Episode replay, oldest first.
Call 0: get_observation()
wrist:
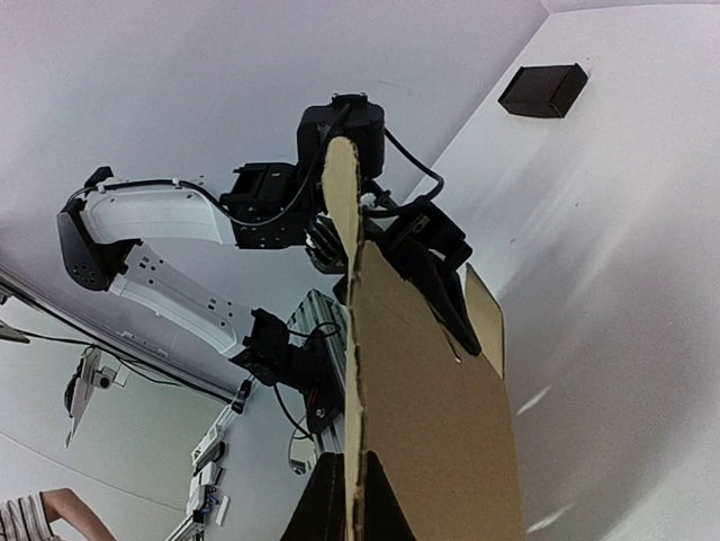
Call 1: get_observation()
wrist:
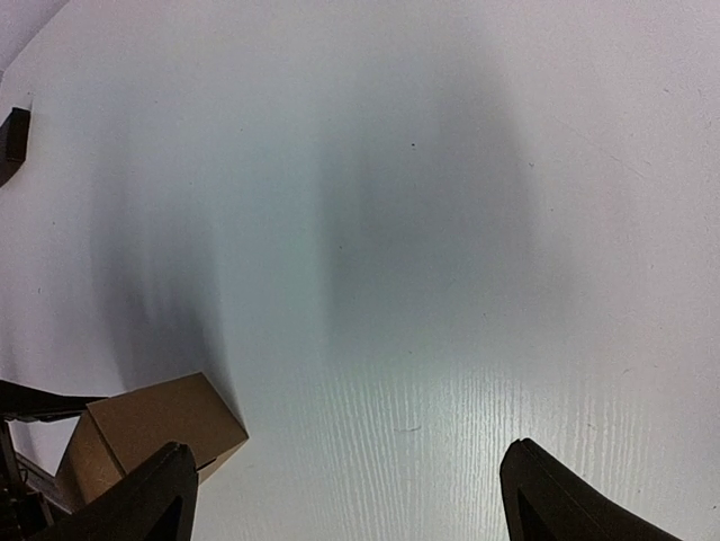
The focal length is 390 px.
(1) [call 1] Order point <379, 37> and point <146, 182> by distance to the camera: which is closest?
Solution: point <379, 37>
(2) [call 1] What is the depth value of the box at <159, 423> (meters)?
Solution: 0.20 m
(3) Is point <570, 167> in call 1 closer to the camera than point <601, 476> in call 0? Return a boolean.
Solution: true
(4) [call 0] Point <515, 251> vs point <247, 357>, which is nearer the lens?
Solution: point <515, 251>
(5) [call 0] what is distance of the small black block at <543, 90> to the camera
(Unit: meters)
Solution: 0.45 m
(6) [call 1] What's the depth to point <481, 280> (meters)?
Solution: 0.20 m
